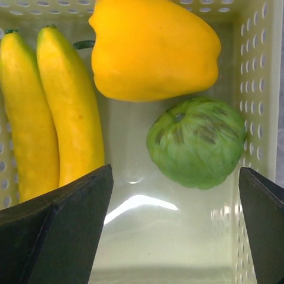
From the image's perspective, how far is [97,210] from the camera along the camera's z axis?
0.423 ft

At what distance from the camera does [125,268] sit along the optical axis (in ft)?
0.880

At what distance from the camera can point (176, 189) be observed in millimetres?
245

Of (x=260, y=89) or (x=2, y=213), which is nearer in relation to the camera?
(x=2, y=213)

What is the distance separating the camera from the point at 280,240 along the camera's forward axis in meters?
0.078

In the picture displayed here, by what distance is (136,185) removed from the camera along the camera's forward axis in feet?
0.823

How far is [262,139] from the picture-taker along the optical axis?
153 mm

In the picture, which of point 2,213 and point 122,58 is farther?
point 122,58

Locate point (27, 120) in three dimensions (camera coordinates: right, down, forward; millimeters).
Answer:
(-86, -17, 213)

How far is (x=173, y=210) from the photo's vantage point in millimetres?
249

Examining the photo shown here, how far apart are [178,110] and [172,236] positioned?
137 millimetres

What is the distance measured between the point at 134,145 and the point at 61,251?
15.4 centimetres

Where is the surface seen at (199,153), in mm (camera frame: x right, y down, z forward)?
(37, 7, 161)

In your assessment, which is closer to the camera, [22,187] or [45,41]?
[45,41]

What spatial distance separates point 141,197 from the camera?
9.92 inches

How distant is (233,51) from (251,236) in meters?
0.159

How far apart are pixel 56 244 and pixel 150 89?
11.1 cm

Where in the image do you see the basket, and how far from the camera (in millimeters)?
[258,89], 158 millimeters
